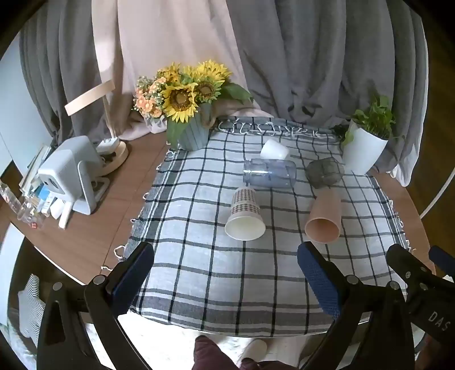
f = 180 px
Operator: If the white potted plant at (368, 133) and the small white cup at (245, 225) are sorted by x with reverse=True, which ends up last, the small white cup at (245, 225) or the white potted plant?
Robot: the small white cup
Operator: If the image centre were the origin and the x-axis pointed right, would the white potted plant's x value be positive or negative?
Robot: positive
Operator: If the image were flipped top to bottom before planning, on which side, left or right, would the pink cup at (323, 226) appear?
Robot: right
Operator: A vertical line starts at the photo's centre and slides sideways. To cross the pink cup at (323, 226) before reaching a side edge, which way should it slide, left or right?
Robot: right
